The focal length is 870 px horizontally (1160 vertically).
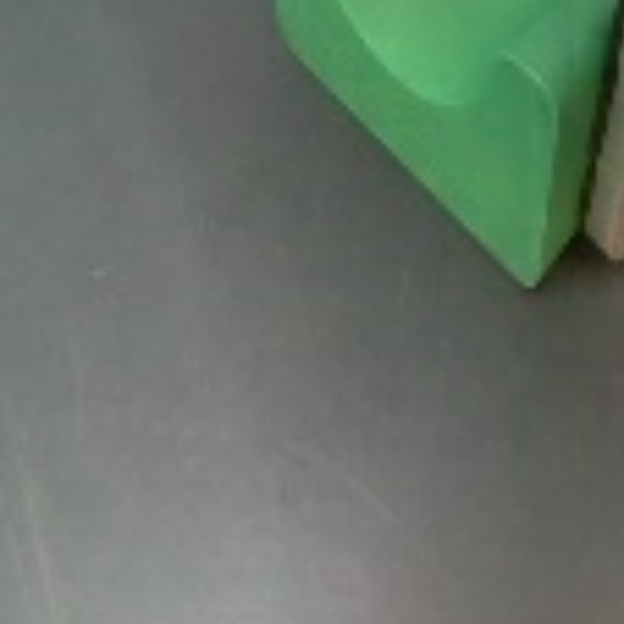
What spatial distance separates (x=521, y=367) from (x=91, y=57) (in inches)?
3.47

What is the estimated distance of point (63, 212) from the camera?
0.148 meters

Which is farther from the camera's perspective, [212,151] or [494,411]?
[212,151]

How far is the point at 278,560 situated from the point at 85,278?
48 mm

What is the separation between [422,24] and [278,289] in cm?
4.0

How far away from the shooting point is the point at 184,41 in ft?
0.524

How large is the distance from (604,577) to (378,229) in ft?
0.174

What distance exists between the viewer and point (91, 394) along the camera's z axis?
0.440 feet

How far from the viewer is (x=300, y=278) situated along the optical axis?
138 mm

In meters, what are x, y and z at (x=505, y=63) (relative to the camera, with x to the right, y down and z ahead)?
(0.026, -0.025, 0.111)

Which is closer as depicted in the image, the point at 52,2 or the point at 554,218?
the point at 554,218

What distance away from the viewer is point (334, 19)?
0.143 meters

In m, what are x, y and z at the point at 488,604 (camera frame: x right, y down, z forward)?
(0.024, 0.029, 0.115)

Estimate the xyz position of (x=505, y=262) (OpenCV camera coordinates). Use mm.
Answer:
(30, -6, 132)

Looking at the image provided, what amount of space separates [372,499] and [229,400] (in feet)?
0.080

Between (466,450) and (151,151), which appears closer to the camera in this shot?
(466,450)

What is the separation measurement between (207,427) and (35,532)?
25 mm

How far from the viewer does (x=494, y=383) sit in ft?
0.417

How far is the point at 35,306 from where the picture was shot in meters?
0.141

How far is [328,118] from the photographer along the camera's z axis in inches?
5.87

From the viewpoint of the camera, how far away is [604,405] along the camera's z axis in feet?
0.405
